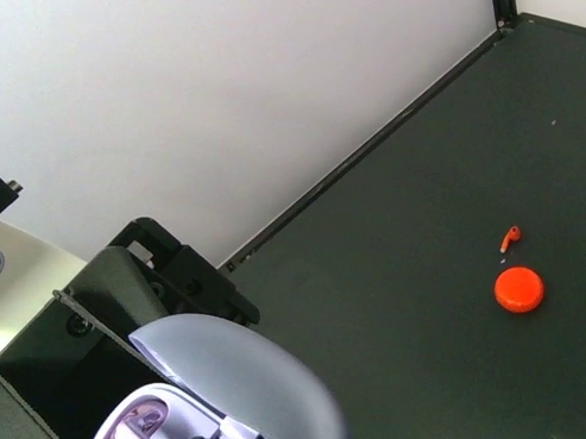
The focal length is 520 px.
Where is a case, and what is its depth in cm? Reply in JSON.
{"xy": [520, 289], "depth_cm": 53.6}
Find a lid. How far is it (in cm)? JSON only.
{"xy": [249, 378], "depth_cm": 10.7}
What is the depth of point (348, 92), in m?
0.806
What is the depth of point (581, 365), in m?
0.485
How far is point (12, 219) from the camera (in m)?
0.574
